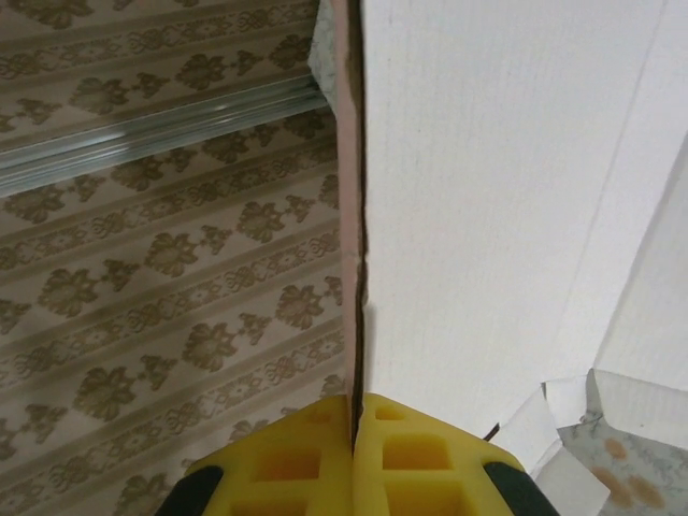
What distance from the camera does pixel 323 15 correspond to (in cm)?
55.0

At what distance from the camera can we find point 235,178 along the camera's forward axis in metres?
0.644

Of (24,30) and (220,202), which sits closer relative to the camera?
(24,30)

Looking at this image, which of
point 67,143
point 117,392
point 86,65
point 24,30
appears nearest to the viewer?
point 24,30

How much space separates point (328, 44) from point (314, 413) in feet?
1.888

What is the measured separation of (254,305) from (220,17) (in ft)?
1.224

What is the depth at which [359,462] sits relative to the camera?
6.5cm

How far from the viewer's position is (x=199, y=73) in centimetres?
57.9

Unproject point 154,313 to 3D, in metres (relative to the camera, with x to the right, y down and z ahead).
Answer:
(-0.260, 0.075, 0.562)

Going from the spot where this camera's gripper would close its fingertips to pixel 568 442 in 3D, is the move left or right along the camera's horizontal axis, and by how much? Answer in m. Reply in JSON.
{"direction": "right", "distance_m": 0.226}

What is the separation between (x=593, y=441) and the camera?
39.4cm

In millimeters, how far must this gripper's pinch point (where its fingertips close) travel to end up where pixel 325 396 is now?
513

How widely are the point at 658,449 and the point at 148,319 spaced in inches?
22.25

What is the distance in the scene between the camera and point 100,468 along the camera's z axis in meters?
0.497

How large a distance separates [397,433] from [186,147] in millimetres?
653

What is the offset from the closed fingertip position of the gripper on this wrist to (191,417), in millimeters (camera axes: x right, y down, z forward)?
(-201, 170, 442)

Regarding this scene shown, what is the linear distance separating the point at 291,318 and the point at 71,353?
0.283 m

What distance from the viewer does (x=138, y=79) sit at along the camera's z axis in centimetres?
53.7

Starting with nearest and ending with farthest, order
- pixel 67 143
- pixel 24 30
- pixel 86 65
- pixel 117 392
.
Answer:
pixel 24 30
pixel 86 65
pixel 117 392
pixel 67 143

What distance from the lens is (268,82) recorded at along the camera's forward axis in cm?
66.0

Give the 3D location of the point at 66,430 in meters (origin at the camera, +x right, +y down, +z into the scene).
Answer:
(-0.339, 0.209, 0.501)

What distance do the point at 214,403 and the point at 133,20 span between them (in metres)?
0.466

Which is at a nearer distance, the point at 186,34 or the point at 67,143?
the point at 186,34

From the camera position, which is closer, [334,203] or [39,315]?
[39,315]

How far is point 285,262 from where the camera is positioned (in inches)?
24.57

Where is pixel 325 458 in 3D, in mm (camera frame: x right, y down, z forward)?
(-4, 34, 70)

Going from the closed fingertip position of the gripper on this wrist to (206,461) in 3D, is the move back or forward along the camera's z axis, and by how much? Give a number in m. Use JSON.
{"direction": "back", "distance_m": 0.028}
